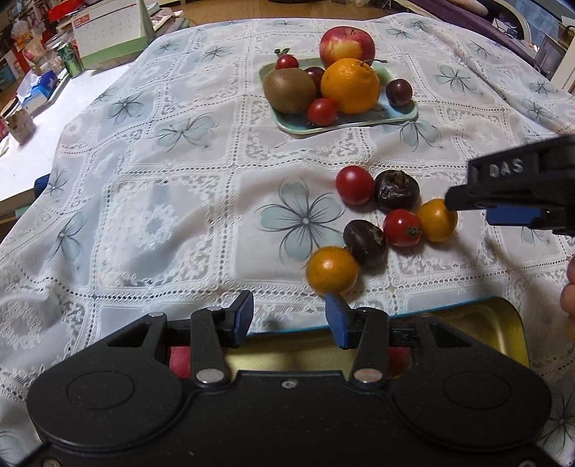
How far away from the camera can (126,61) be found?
585 mm

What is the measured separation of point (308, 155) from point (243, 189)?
0.233 ft

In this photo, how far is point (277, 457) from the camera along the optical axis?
3.6 centimetres

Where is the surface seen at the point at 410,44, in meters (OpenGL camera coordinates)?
(0.252, 0.396, -0.415)

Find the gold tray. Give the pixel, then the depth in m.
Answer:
[503,305], 0.171 m

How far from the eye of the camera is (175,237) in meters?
0.21

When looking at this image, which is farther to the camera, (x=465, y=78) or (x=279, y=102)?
(x=465, y=78)

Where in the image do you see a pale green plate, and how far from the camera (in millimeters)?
(359, 121), 291 millimeters

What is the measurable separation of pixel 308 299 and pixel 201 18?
7.172 feet

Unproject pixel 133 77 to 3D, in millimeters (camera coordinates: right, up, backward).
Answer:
(-324, 324, -416)

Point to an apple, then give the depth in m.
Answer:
(346, 41), 0.267 m

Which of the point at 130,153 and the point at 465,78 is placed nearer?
the point at 130,153

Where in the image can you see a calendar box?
(108,36)

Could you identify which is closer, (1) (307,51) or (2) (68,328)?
(2) (68,328)

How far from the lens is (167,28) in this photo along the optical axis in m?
0.68

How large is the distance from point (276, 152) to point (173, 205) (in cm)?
11.4

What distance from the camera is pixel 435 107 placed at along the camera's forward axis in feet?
1.00

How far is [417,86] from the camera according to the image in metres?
0.33

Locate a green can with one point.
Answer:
(73, 59)

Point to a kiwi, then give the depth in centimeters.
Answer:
(289, 89), 26.2 centimeters

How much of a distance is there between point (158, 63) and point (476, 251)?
60.7 cm

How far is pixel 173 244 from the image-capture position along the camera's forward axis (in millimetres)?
208

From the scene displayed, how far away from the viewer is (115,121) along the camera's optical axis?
336mm
